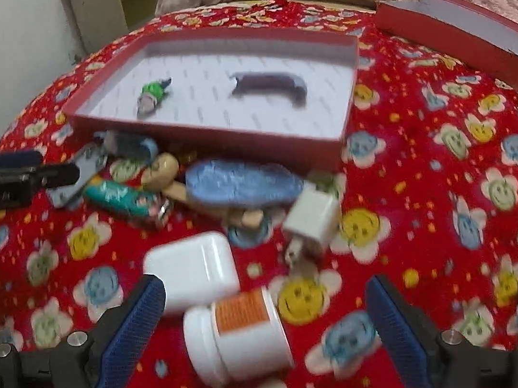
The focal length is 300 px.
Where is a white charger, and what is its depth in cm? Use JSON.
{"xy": [312, 220], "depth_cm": 16.4}
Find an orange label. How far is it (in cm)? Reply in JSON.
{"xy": [246, 309], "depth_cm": 12.4}
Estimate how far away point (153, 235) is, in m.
0.195
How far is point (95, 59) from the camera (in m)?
0.421
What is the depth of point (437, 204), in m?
0.166
